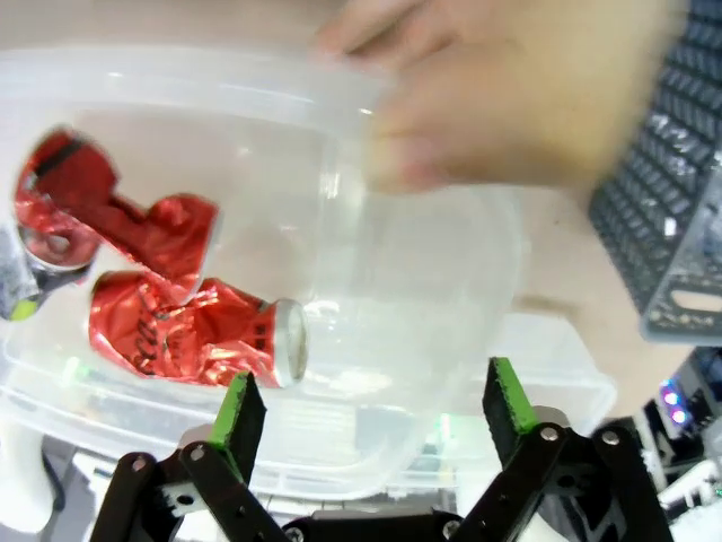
Operator: I'd like the distance from the camera to the point at 351,341.
Robot: About 0.397 m.
Operator: Compute the depth of the point at 287,254 in camera coordinates.
Robot: About 0.341 m.
Operator: Next: the point at 416,225 or the point at 143,325, which is closer to the camera?
Robot: The point at 143,325.
Operator: How far away from the viewer does the point at 596,199 sit?
Robot: About 0.293 m.
